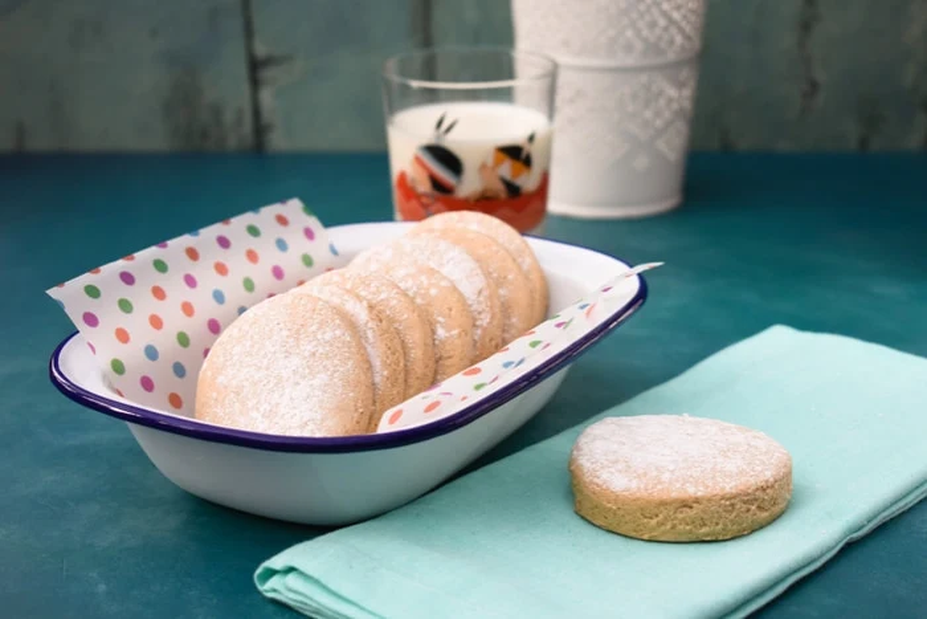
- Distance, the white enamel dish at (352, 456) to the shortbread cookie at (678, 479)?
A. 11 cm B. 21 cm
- A
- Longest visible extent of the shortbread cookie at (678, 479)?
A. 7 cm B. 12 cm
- A
